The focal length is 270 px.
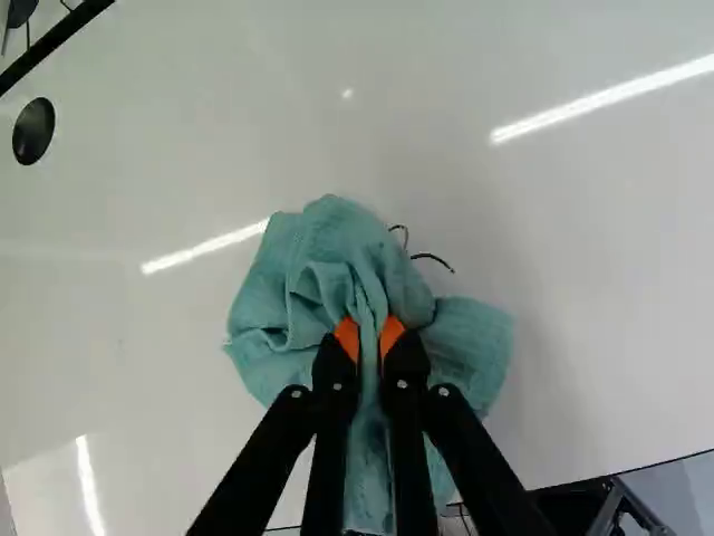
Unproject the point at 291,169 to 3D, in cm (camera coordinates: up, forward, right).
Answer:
(9.7, 23.7, -6.6)

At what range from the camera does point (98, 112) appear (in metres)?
0.295

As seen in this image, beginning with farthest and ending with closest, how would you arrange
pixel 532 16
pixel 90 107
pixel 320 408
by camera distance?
pixel 90 107 > pixel 532 16 > pixel 320 408

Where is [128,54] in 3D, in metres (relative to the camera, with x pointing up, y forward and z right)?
(0.252, 0.288, -0.268)

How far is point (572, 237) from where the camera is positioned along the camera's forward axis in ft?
0.610

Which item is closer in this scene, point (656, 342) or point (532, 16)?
point (656, 342)

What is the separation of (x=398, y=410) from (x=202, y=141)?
0.297 meters

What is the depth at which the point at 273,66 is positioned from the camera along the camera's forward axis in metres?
0.245

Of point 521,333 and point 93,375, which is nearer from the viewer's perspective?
point 521,333

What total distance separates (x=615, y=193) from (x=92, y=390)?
0.513m

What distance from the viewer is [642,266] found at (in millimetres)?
175

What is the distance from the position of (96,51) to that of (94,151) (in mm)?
128

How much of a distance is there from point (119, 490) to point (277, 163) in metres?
0.373

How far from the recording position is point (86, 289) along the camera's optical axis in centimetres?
28.8

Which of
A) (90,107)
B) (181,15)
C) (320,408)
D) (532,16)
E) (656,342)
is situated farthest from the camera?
(90,107)

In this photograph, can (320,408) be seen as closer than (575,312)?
Yes

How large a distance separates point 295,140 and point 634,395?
32.3cm

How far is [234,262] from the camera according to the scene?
0.247m

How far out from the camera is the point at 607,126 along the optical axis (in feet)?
0.600

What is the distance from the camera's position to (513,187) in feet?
0.643

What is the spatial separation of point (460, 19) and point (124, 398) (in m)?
0.468

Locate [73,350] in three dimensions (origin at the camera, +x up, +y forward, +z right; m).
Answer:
(-0.081, 0.290, -0.328)

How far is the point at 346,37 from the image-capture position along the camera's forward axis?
9.06 inches
